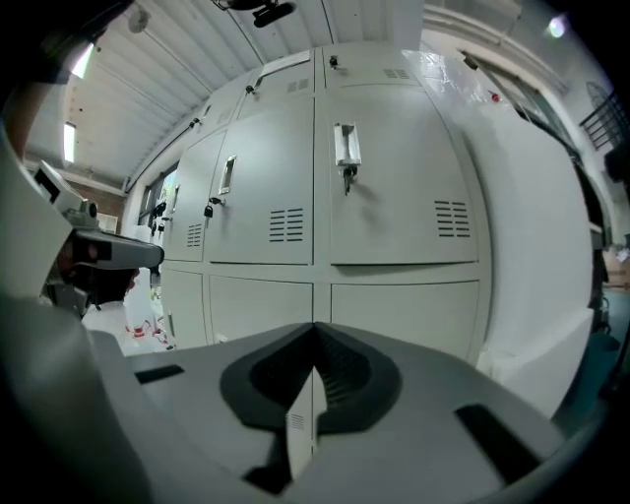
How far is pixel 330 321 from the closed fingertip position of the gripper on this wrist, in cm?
14.2

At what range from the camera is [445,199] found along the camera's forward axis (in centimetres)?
19.1

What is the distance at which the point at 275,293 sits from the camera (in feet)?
0.849

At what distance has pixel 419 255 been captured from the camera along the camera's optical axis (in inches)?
7.73

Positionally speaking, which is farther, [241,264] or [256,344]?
[241,264]

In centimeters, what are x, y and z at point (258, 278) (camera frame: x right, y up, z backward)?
(-10.6, -5.4, -27.1)

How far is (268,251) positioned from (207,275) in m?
0.188

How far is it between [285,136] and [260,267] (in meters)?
0.290

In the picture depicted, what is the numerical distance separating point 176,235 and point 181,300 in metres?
0.201

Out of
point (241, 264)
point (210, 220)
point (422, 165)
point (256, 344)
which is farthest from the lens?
point (210, 220)

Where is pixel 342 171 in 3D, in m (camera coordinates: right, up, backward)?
(0.047, 0.130, -0.230)

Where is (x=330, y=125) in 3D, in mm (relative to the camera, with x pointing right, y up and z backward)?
(34, 257, -255)

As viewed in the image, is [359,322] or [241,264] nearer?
[359,322]

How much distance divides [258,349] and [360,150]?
0.983 feet

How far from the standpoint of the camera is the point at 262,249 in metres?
0.272

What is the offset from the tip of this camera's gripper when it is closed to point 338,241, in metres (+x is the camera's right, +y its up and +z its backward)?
(0.044, 0.065, -0.118)

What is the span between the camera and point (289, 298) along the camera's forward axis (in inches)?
9.87

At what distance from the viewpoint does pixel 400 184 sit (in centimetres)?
20.9

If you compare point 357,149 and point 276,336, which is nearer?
point 276,336

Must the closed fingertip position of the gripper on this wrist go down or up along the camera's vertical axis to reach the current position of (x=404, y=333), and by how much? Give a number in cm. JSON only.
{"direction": "down", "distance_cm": 8.0}

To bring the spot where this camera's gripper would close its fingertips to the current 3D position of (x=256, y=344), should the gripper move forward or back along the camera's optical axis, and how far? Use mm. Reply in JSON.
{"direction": "back", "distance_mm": 37}

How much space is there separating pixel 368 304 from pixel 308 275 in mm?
107

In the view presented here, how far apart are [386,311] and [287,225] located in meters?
0.218

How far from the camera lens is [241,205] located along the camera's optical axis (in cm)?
29.5

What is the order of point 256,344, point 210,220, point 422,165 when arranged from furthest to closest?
point 210,220, point 422,165, point 256,344

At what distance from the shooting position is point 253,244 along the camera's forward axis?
278mm

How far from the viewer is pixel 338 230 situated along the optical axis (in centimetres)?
22.5
